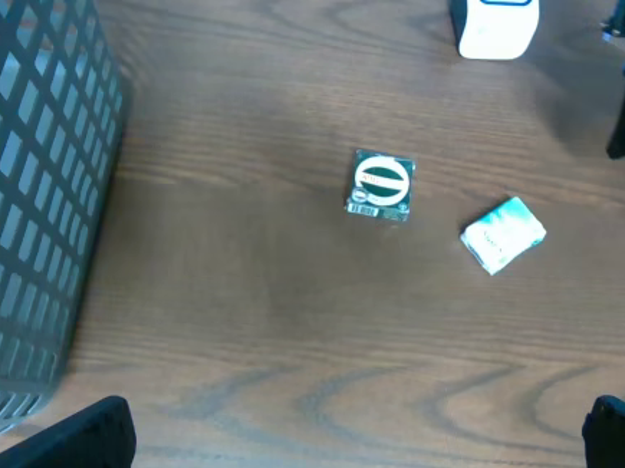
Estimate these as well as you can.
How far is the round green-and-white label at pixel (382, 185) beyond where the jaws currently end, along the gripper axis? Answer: 39.1 cm
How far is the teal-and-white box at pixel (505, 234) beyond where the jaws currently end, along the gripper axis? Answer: 36.6 cm
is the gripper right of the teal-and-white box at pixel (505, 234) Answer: no
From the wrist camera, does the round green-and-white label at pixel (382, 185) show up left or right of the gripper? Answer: right
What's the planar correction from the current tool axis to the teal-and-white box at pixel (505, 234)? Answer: right: 15.1 cm and down: 11.4 cm
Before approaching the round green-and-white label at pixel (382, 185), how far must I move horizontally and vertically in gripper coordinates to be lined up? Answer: right: 2.7 cm and down: 7.0 cm
